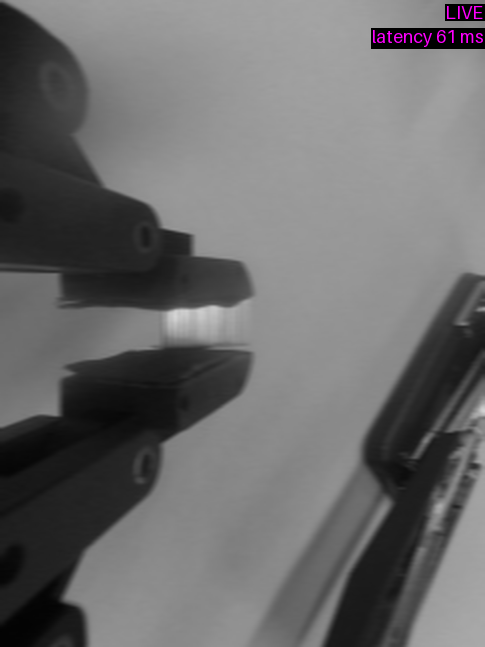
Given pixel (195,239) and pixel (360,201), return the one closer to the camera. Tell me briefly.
It looks like pixel (195,239) is nearer.
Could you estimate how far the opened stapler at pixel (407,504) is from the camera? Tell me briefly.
About 0.19 m.
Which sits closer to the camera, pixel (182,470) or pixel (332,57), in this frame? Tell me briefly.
That's pixel (182,470).
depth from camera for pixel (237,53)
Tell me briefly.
Roughly 0.16 m.
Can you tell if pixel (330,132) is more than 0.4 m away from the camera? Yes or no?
No
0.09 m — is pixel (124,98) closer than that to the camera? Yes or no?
No
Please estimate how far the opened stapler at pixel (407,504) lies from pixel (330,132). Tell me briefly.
roughly 0.16 m
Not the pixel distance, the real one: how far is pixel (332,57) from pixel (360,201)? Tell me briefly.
They're about 0.07 m apart.
